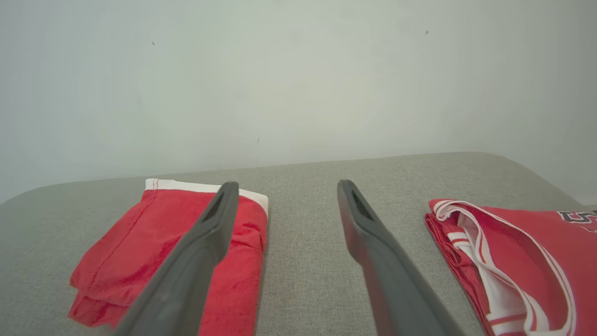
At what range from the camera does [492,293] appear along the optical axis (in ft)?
0.620

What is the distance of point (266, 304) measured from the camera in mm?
221

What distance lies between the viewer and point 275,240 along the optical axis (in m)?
0.287

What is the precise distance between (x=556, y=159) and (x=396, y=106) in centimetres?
45.3

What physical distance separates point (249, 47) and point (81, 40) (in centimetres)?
38.2

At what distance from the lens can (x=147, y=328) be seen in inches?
1.98

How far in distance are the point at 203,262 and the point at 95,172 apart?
2.676 feet

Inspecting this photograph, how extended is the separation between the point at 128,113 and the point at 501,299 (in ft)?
2.483

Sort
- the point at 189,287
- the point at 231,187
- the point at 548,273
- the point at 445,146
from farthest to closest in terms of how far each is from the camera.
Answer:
the point at 445,146 → the point at 548,273 → the point at 231,187 → the point at 189,287

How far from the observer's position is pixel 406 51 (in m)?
0.528

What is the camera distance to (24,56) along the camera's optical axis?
0.554m

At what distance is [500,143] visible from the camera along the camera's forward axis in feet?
1.969

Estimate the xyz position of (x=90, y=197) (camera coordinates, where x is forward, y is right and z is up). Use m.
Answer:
(0.423, -0.367, -0.051)

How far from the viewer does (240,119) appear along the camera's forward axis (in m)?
0.604

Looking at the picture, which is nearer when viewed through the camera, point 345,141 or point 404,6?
point 404,6

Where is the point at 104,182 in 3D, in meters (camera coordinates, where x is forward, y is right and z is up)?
(0.474, -0.380, -0.029)

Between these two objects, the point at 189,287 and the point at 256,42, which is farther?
the point at 256,42

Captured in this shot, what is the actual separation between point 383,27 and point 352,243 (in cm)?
54.8

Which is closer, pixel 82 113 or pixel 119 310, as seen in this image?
pixel 119 310

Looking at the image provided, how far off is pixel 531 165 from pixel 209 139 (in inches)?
32.62

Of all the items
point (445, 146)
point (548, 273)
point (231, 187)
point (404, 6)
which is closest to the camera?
point (231, 187)

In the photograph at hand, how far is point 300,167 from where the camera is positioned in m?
0.462

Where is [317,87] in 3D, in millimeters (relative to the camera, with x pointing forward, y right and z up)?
(566, 44, 180)
